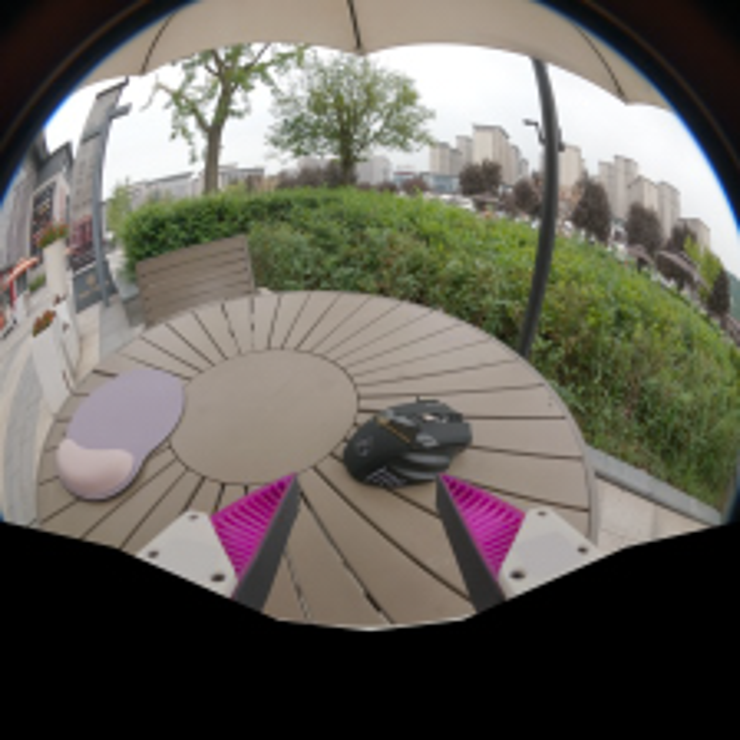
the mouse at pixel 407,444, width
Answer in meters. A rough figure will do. The estimated width of the mouse at pixel 407,444 is 0.07 meters.
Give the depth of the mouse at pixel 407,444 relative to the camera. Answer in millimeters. The mouse at pixel 407,444 appears at a camera distance of 247 millimeters.
